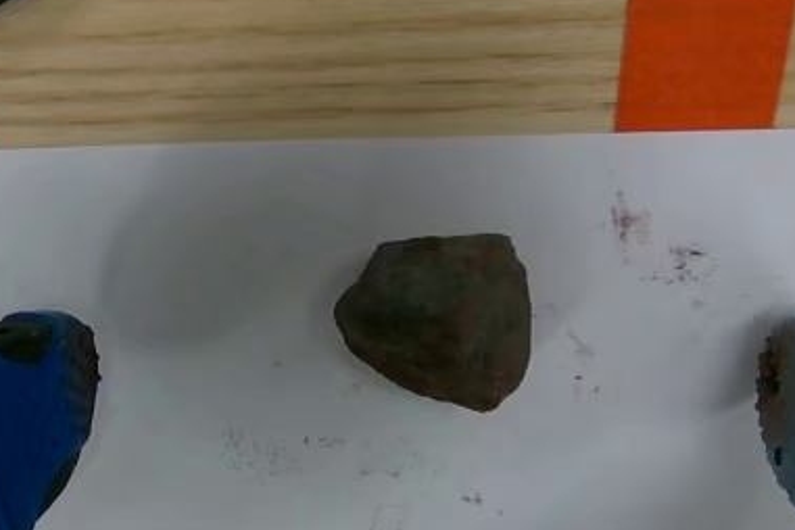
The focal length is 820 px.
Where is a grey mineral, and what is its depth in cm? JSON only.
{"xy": [439, 314], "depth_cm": 9.5}
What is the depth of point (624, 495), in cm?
13.2
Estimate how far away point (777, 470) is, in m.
0.11
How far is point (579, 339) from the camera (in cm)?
12.0
